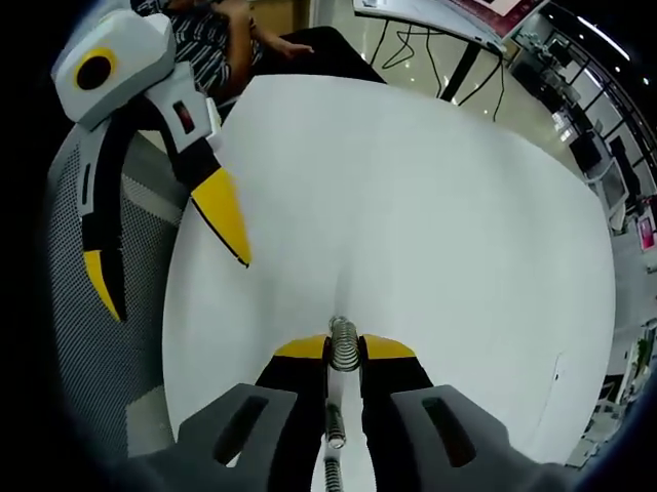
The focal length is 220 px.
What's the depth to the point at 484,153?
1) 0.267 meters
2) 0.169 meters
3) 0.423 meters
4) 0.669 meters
1)
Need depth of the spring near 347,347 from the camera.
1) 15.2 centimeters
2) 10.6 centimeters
2)
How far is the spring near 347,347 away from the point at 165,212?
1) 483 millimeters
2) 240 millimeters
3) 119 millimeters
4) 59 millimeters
2)
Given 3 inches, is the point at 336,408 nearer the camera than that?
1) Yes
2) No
2)
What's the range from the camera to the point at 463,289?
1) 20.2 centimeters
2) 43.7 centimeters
1)
